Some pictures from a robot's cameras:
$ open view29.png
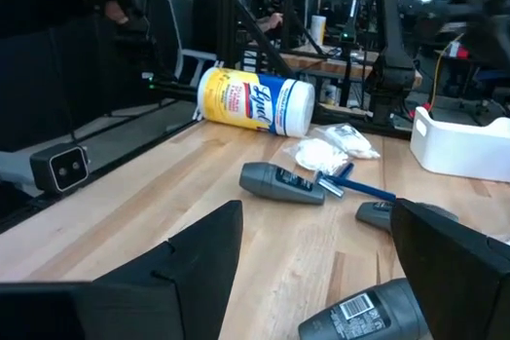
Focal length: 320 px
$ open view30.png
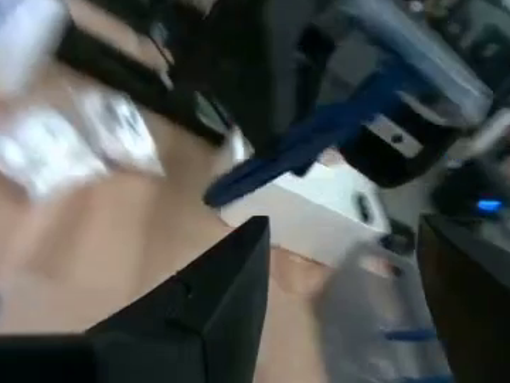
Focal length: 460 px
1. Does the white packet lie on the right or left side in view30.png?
left
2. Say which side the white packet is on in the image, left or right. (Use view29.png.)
right
